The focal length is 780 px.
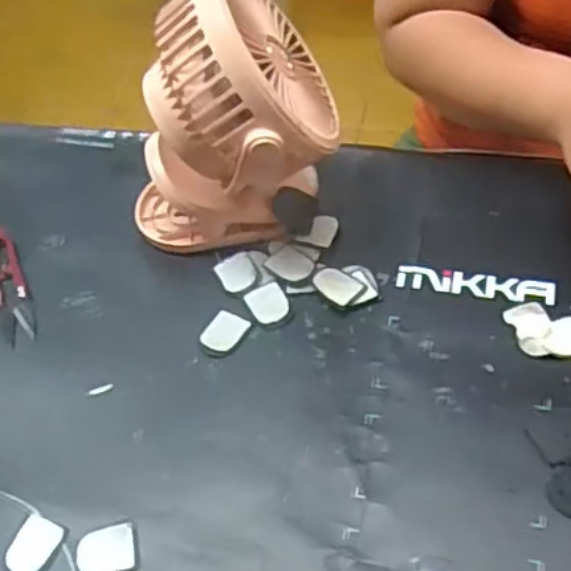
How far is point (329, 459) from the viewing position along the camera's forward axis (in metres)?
0.425

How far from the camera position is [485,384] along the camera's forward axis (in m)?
0.449

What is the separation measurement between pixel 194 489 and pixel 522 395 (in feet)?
0.633

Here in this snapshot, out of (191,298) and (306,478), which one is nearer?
(306,478)

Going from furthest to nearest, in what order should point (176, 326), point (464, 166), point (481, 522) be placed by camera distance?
1. point (464, 166)
2. point (176, 326)
3. point (481, 522)

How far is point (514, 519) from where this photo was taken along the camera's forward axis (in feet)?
1.301

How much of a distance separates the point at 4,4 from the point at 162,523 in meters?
1.804

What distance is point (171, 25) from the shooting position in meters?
0.433

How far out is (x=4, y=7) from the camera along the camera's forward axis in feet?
6.274

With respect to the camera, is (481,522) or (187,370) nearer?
(481,522)

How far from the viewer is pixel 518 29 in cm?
61.0

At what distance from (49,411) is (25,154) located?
232 millimetres

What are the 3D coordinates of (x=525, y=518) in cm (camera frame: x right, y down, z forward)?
(12.4, 12.1, 39.7)

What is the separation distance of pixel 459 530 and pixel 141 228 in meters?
0.291

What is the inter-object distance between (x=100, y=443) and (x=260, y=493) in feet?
0.333

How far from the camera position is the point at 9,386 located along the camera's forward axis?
0.480 meters

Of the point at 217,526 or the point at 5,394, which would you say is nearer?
the point at 217,526

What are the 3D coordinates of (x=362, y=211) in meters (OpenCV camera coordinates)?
(0.053, -0.051, 0.537)

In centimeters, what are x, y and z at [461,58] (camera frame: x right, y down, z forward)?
(12.8, -16.4, 56.5)

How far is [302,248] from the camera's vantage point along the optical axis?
0.520 meters

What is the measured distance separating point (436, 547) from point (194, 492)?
5.24 inches

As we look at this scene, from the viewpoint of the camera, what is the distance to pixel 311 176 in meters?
0.539

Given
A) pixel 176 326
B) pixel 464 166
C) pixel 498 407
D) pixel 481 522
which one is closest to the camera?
pixel 481 522
